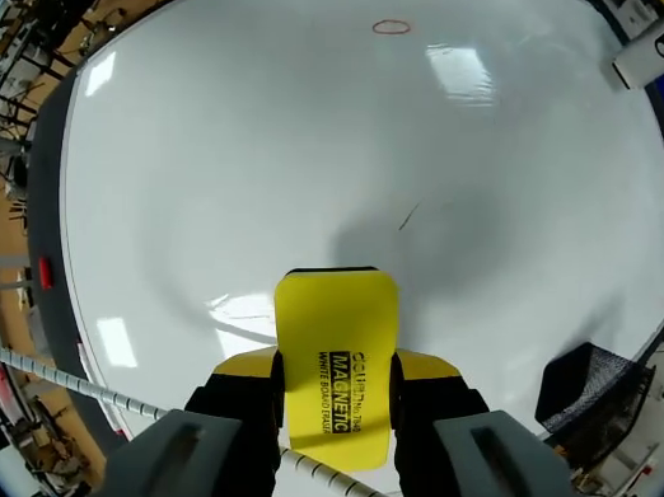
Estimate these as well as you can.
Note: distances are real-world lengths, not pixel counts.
Pixel (331, 351) is how far from pixel (262, 343)? Roughly 0.100 m
Pixel (237, 17) is how far from pixel (559, 268)? Roughly 0.366 m
Pixel (429, 296) is how far from pixel (389, 258)? Roughly 0.038 m
Estimate depth: pixel (547, 263). Roughly 0.164 m
Compared with pixel (331, 351), is pixel (389, 258) closer to the camera? Answer yes or no. No
